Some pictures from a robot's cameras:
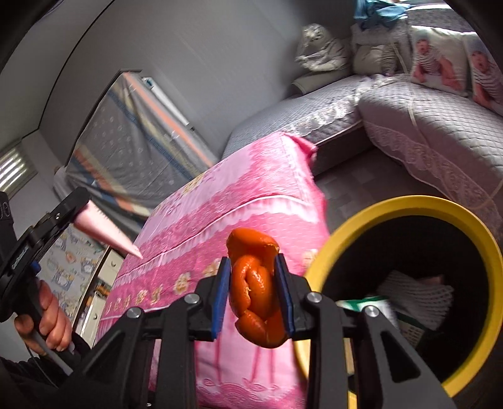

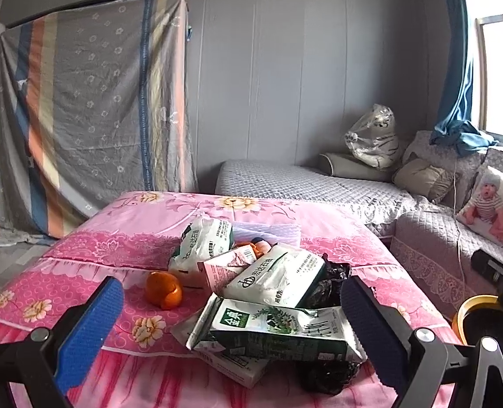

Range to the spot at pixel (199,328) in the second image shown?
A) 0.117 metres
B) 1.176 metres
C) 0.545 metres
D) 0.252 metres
D) 0.252 metres
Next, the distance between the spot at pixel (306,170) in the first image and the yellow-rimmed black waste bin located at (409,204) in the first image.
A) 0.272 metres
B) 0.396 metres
B) 0.396 metres
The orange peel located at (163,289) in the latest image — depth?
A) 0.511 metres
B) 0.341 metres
B) 0.341 metres
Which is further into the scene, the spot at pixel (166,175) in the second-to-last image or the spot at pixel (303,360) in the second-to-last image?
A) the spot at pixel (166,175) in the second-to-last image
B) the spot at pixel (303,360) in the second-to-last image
A) the spot at pixel (166,175) in the second-to-last image
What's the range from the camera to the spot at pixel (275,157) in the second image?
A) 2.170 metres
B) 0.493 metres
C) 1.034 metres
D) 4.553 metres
A) 2.170 metres
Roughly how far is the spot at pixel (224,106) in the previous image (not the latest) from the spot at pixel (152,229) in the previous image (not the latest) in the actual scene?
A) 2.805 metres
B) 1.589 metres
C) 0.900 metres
B) 1.589 metres
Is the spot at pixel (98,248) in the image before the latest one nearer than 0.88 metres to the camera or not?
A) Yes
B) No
B) No
